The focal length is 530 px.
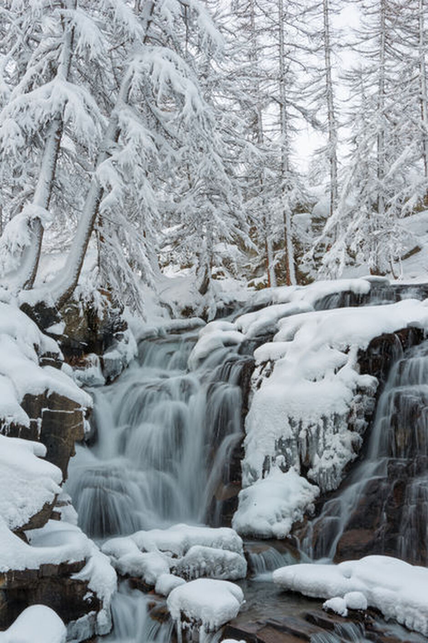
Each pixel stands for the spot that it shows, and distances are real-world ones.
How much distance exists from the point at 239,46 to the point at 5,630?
2106 cm

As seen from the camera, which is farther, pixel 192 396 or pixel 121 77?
pixel 121 77

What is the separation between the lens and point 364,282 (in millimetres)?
13266

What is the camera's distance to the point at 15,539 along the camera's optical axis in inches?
187

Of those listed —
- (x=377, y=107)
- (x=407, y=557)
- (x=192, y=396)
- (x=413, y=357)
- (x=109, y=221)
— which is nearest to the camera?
(x=407, y=557)

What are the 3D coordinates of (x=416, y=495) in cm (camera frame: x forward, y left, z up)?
(712, -273, -234)

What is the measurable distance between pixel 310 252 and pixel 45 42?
11933mm

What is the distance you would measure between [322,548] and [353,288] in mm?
7338

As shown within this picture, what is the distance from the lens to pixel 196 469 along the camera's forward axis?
31.6 feet

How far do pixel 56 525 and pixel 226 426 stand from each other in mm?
4414

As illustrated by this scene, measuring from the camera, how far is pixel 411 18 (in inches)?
781

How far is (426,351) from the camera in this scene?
900cm

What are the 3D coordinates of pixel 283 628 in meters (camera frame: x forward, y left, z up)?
(5.18, -0.69, -3.00)

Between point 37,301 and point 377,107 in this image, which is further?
point 377,107

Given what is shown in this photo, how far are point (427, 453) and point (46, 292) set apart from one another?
8.13 m

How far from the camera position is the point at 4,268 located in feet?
35.8

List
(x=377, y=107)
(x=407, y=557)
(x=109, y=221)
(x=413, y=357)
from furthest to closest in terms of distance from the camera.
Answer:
(x=377, y=107)
(x=109, y=221)
(x=413, y=357)
(x=407, y=557)

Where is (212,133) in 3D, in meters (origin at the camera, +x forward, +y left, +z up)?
(12.90, 0.03, 4.57)

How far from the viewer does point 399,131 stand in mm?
17281

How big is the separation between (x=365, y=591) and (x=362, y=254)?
50.0 ft

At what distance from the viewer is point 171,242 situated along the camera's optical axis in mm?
18062

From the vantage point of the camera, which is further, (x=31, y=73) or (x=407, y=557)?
(x=31, y=73)

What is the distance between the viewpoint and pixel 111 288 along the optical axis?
13.6m
